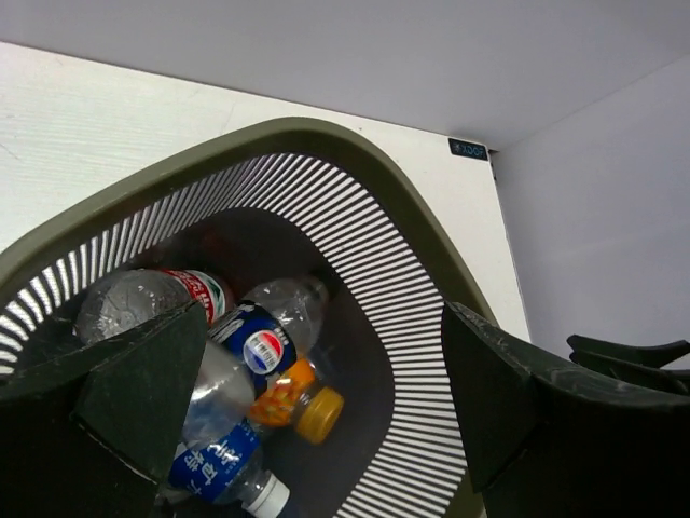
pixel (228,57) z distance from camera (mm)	498
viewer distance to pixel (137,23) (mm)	430
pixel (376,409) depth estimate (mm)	346
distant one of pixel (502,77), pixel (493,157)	pixel (493,157)
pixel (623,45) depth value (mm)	589
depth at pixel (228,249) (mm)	353
